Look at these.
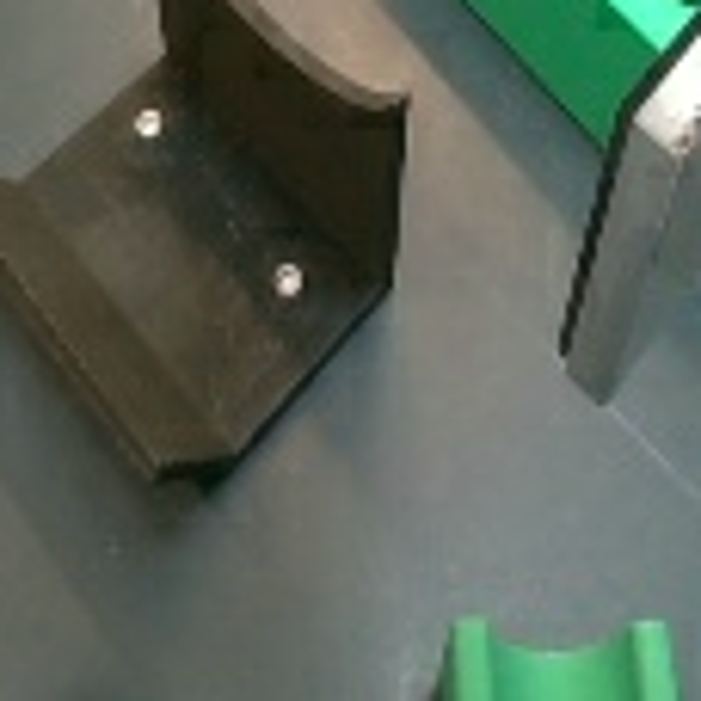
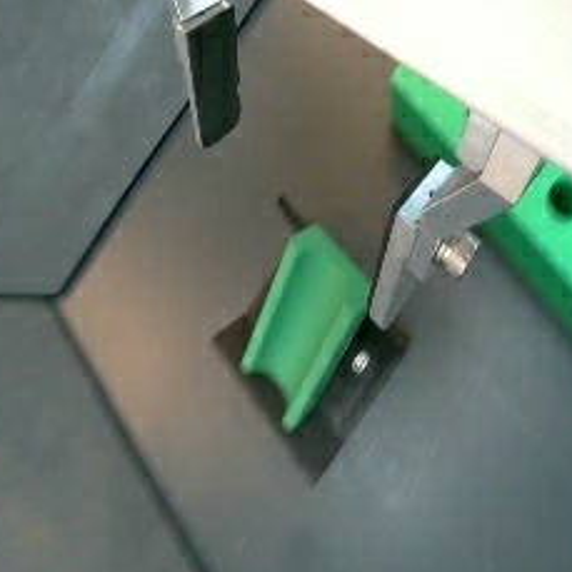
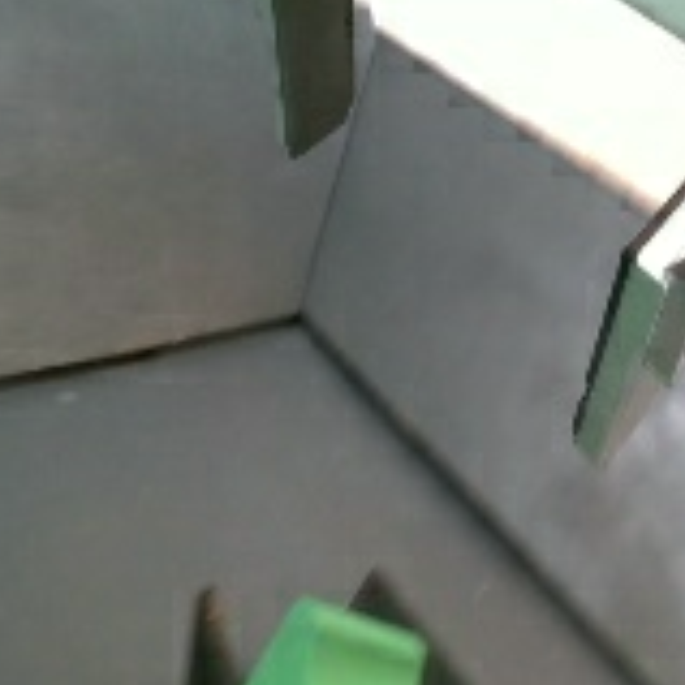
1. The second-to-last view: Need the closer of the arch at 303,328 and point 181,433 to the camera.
Between the arch at 303,328 and point 181,433, the one closer to the camera is the arch at 303,328.
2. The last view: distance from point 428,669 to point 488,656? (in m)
The direct distance between point 428,669 and point 488,656 works out to 0.072m.
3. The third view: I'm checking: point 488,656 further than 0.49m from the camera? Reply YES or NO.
NO.
